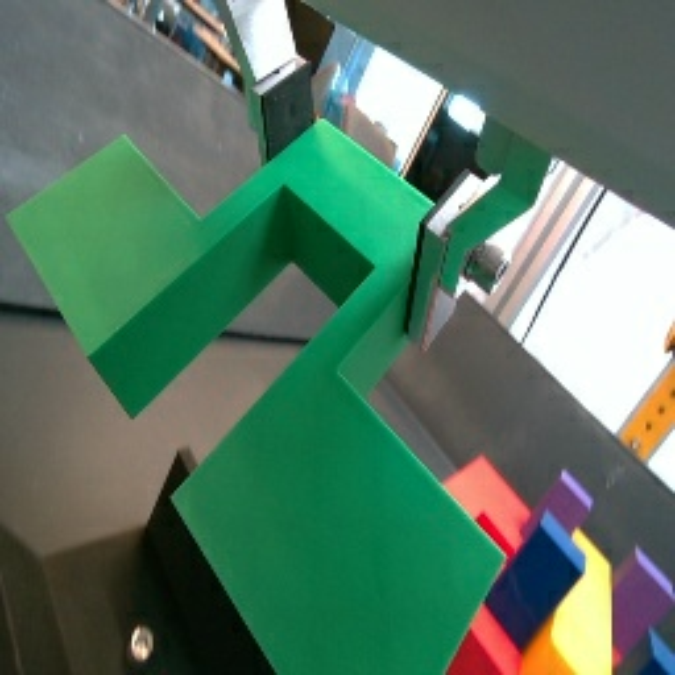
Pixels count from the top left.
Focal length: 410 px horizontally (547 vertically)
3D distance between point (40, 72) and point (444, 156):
376.0cm.
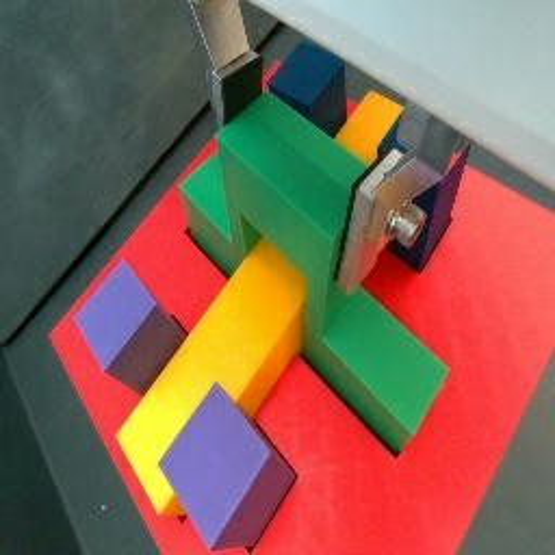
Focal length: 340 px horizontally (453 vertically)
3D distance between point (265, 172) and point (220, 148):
2.7cm.
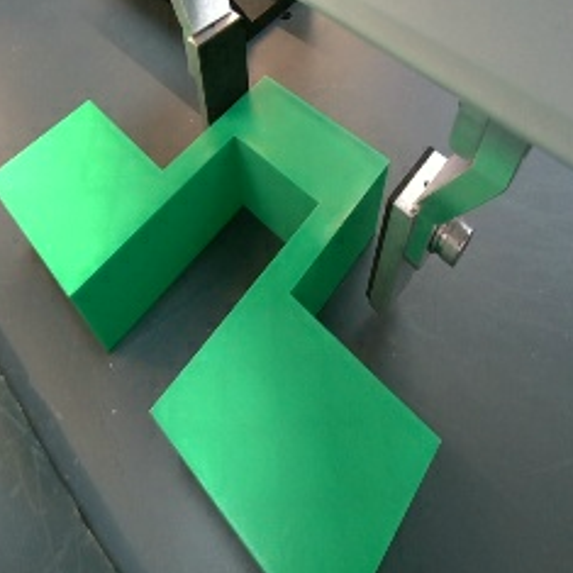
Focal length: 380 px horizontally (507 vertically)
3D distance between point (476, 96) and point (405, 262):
7.1cm.
